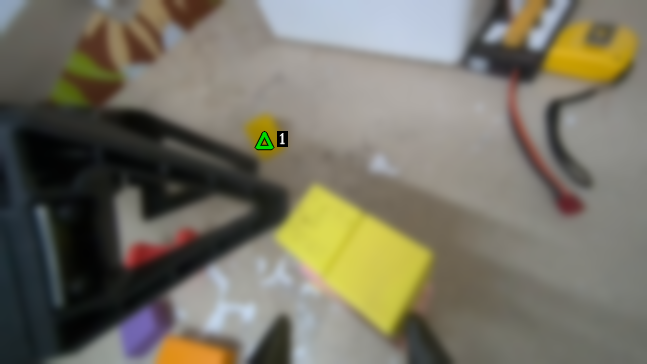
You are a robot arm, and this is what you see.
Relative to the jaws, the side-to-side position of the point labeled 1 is 89 mm left.
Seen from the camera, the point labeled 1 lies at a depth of 288 mm.
